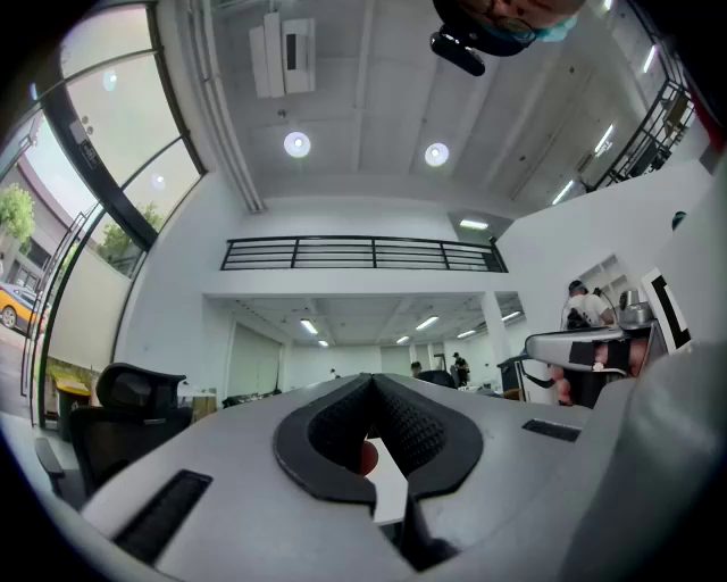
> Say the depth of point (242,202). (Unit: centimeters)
319.5 cm
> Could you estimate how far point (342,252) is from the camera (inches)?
124.3 in
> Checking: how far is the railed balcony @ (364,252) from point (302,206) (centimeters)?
199.5 cm
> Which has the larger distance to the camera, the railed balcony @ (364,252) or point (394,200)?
Point (394,200)
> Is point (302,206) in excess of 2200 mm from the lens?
Yes
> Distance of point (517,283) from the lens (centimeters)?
290.1 cm
